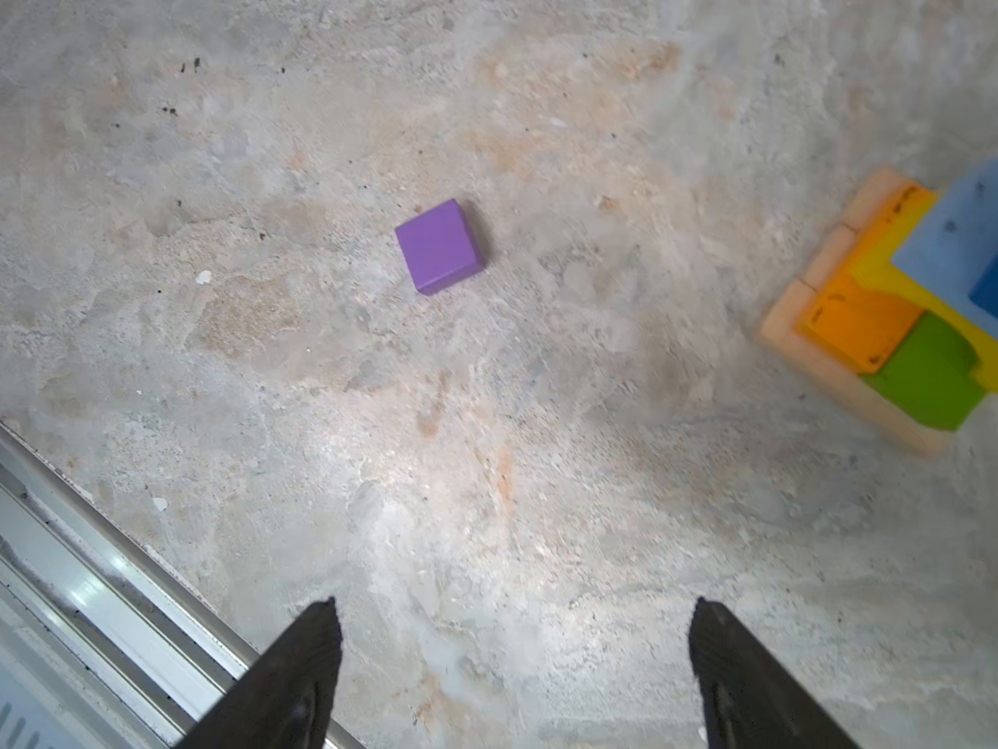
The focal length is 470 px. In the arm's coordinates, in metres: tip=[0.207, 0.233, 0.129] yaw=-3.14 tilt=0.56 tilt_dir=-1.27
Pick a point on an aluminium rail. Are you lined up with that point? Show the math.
Aluminium rail: pixel (46, 563)
Going straight down, the gripper lands at: (555, 500)
Error right in the image ≈ -0.273 m
Error up in the image ≈ -0.040 m
Image right, in the arm's axes = (cos(yaw), sin(yaw)) = (cos(-3.14), sin(-3.14)) = (-1.000, -0.002)
Image up, in the arm's axes = (-sin(yaw), cos(yaw)) = (0.002, -1.000)
Move = error right · image right + error up · image up = -0.273 · (-1.000, -0.002) + (-0.040) · (0.002, -1.000) = (0.273, 0.041) m
Goal = tip + move = (0.207, 0.233) + (0.273, 0.041) = (0.480, 0.274) m
Length of the move = √(0.273² + 0.041²) = 0.276 m
Lined up (within 0.02 m)? 0.276 ≥ 0.02, so no
